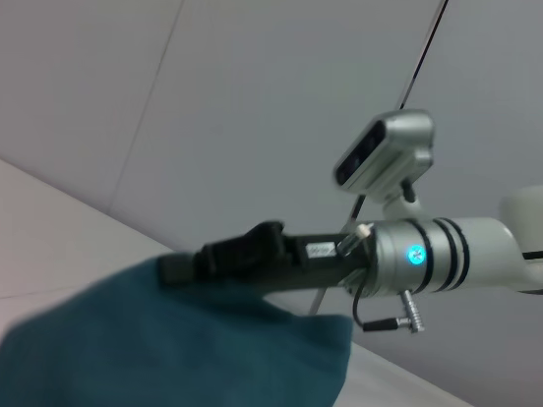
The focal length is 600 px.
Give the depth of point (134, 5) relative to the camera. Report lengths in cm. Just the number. 97.6
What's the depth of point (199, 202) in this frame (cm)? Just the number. 93.5
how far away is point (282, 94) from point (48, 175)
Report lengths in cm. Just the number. 43.1
